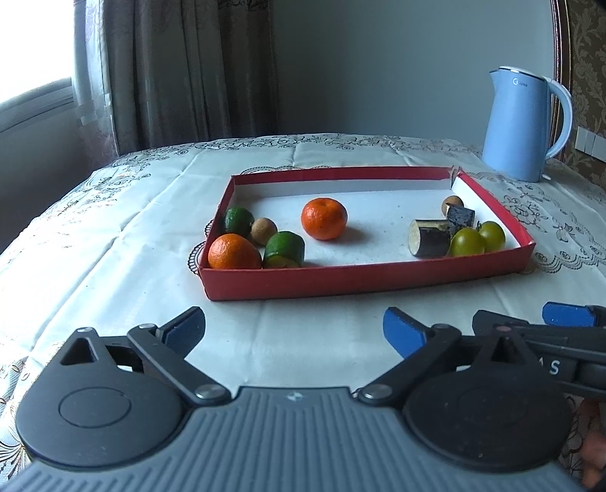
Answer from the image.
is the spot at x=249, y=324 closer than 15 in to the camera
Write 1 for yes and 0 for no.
1
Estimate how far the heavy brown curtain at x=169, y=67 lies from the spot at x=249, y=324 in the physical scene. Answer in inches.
Estimated: 33.5 in.
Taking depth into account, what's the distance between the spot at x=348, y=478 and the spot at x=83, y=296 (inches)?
roughly 11.0 in
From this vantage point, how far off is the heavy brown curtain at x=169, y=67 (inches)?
I'd say 26.5 in.
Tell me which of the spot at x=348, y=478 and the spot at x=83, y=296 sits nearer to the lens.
The spot at x=348, y=478 is closer.
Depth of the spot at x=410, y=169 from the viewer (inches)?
14.0 in.
